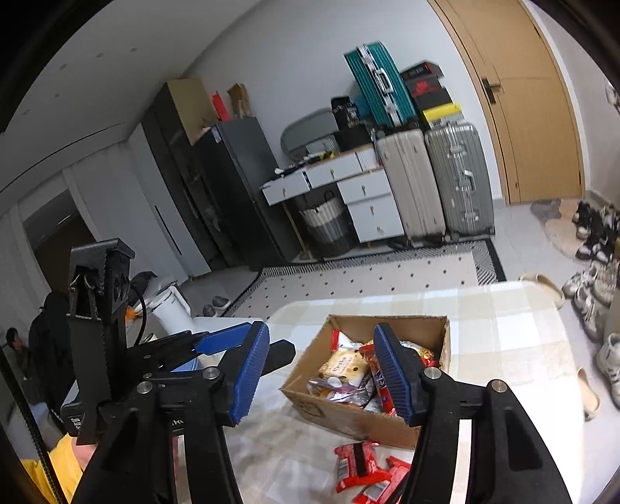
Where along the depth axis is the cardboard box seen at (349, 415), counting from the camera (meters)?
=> 0.24 meters
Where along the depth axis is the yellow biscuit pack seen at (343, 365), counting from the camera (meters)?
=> 0.34 meters
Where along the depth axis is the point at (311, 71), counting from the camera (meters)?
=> 1.63 meters
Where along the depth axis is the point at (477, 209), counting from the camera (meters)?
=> 1.35 meters
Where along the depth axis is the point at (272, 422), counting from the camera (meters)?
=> 0.37 meters
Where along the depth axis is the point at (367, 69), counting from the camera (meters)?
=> 1.17 meters
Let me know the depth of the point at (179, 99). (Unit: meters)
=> 1.82 meters
